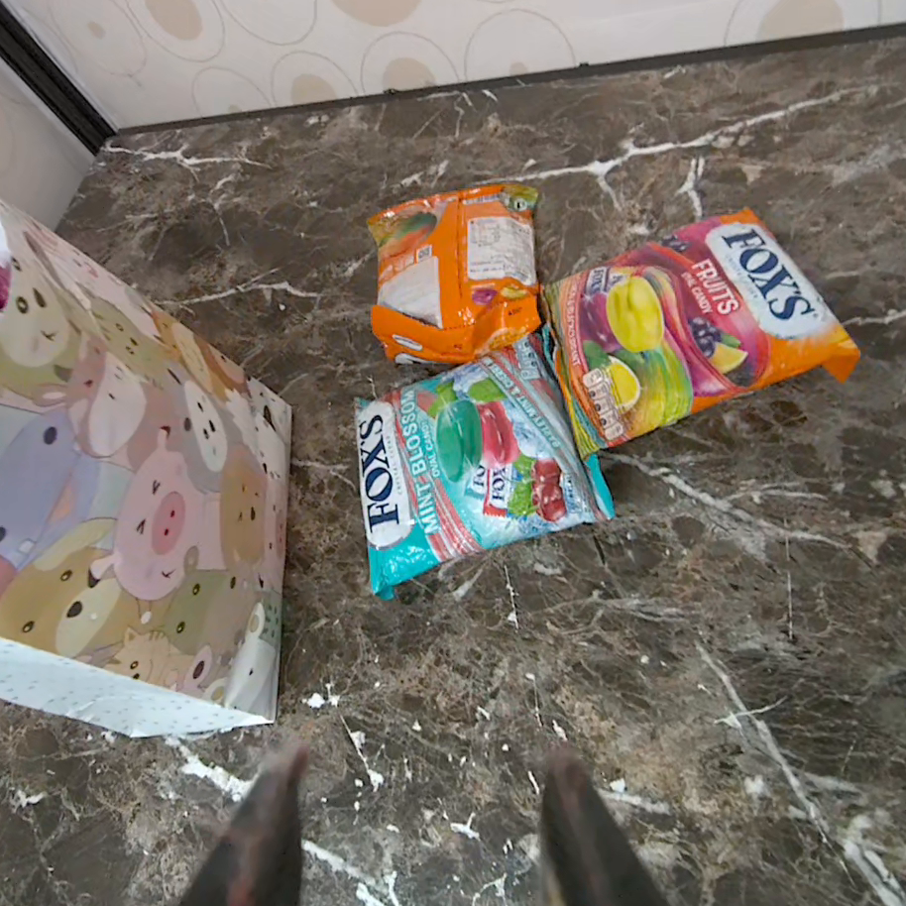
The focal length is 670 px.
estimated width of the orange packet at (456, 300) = 5 inches
